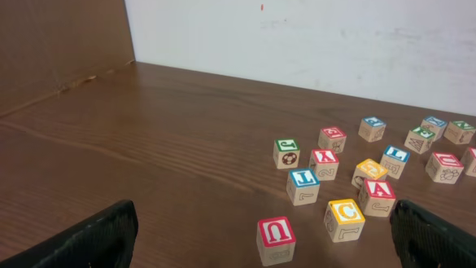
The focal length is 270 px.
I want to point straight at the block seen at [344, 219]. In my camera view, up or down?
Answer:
down
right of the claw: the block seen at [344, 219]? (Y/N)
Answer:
Y.
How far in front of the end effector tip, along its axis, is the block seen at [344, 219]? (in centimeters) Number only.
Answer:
12.5
